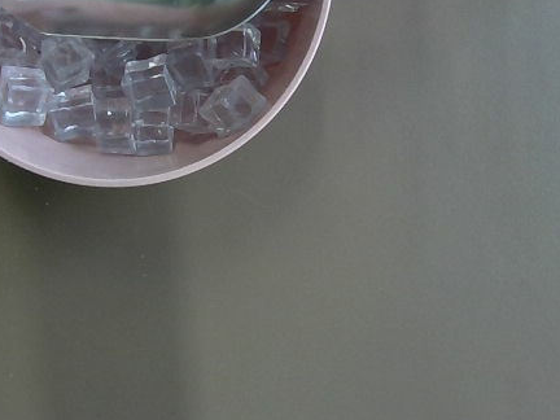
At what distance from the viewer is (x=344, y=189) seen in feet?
1.23

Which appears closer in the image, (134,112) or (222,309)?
(134,112)

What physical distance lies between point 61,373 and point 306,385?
0.15 metres

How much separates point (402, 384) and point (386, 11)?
23.2 centimetres

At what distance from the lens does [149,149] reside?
1.075ft

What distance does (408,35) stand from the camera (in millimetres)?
371

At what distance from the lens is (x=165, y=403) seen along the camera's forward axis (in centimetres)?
37.7

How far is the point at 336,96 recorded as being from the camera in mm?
371

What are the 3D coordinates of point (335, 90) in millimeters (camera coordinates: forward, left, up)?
(371, -34, 75)

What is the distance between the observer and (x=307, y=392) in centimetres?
38.1

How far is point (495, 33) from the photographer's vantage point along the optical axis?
373 millimetres

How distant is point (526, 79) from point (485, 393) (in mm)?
197

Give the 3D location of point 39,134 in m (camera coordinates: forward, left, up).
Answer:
(0.316, 0.130, 0.041)

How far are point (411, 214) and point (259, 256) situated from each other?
0.321 feet

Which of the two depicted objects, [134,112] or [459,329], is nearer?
[134,112]

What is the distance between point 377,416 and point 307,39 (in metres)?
0.24

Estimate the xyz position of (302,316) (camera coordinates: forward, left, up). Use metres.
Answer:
(0.378, -0.014, -0.066)

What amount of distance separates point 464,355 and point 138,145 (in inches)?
9.34

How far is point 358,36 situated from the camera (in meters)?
0.37

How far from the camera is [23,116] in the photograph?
0.30m

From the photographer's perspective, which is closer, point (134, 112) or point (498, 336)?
point (134, 112)
